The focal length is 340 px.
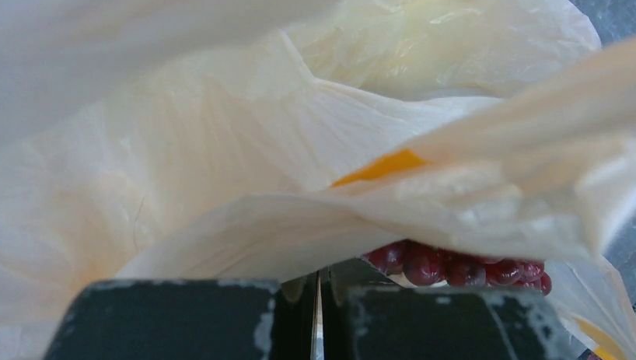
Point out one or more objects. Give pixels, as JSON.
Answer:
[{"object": "bag", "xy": [223, 147]}]

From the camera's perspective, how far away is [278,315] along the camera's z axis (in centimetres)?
3.6

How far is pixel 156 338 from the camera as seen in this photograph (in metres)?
0.031

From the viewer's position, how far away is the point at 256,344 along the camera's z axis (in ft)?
0.100

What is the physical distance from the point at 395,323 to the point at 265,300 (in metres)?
0.013

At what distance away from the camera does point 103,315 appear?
32 millimetres

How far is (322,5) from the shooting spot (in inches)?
8.82

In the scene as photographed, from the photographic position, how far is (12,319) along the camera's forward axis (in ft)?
0.504

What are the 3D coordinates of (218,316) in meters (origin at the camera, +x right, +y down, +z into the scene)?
(-0.009, 0.013, 0.032)

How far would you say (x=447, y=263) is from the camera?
0.585ft

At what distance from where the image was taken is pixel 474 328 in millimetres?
31

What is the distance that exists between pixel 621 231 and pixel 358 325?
0.376m

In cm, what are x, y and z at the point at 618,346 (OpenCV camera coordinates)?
(22.6, 12.5, 24.7)
